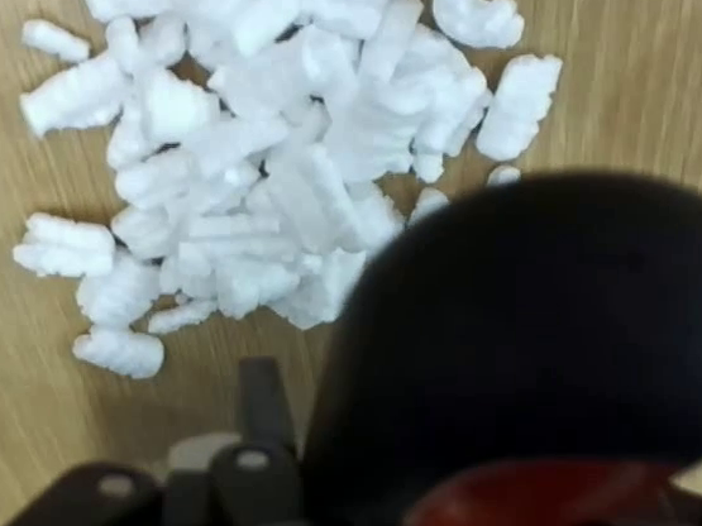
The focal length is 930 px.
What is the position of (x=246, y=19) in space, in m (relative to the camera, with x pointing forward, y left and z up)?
(0.253, 0.029, 0.065)

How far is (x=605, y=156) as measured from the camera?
0.316 meters

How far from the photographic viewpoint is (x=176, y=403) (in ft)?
1.091

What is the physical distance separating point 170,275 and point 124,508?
19.0 centimetres

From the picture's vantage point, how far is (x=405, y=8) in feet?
0.864

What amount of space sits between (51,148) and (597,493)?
0.654ft

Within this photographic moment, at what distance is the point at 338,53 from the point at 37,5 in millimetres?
83

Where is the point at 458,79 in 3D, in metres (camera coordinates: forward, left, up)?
(0.280, -0.030, 0.053)

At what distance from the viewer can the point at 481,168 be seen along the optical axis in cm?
30.4

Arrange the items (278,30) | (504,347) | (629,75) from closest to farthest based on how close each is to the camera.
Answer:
(504,347)
(278,30)
(629,75)

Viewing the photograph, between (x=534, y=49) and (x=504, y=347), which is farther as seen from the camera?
(x=534, y=49)

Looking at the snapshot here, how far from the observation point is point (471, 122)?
0.292 m

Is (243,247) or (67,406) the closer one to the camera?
(243,247)

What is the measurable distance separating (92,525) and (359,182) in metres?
0.198

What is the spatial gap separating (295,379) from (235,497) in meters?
0.223

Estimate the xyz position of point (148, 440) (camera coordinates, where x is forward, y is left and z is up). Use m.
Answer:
(0.340, 0.076, -0.067)

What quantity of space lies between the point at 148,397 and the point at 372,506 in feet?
0.726

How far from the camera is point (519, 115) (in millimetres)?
294

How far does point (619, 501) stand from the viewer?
0.111m

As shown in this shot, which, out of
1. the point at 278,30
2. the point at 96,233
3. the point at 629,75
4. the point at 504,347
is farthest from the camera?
the point at 629,75

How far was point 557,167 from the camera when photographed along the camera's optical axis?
314 millimetres

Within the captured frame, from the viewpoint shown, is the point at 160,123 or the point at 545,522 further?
the point at 160,123

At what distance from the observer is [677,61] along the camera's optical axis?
11.89 inches
